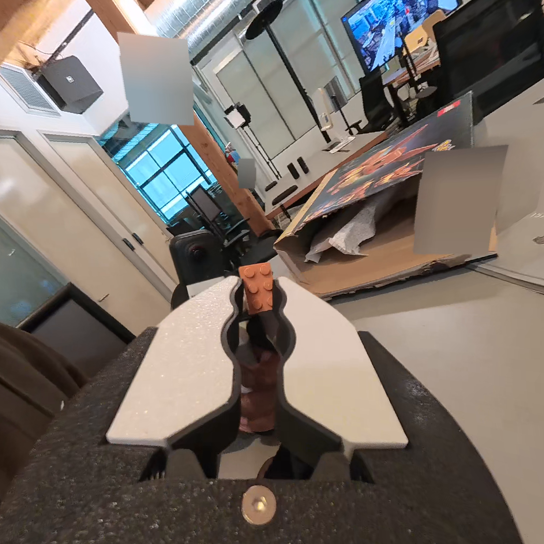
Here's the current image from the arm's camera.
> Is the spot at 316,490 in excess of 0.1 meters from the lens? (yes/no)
No
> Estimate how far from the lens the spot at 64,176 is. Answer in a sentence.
The camera is 2.785 meters from the spot at 64,176.
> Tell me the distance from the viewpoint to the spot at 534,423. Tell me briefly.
About 0.158 meters.
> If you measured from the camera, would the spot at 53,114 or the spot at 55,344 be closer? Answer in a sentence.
It's the spot at 55,344.
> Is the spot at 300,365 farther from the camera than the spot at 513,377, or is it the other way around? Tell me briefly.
Probably the spot at 513,377.
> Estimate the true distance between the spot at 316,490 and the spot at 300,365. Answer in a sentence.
My estimate is 0.034 meters.
